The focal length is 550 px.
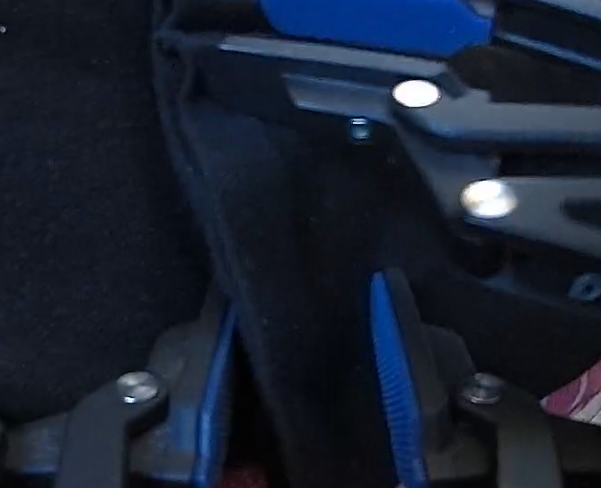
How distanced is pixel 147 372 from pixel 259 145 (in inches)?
2.11

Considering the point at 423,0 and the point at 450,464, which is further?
the point at 423,0

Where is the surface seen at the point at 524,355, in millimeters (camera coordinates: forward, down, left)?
(155, 36, -66)

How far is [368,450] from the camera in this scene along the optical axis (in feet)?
0.413

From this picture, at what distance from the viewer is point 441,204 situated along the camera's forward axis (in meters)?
0.085

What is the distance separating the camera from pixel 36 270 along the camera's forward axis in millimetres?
92

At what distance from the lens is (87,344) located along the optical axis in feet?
0.311

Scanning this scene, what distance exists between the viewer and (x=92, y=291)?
0.320 ft

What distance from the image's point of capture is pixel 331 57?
0.111 metres

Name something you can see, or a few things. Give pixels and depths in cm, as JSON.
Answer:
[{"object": "pants", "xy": [295, 322], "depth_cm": 11.3}]

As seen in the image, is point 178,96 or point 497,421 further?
point 178,96

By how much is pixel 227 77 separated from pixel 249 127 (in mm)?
12

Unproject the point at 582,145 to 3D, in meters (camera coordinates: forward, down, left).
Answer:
(0.082, -0.015, -0.047)

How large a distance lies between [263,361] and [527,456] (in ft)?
0.173

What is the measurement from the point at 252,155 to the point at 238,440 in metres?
0.061

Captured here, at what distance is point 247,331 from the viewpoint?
10.5 cm

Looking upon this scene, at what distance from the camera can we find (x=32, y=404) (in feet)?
0.281
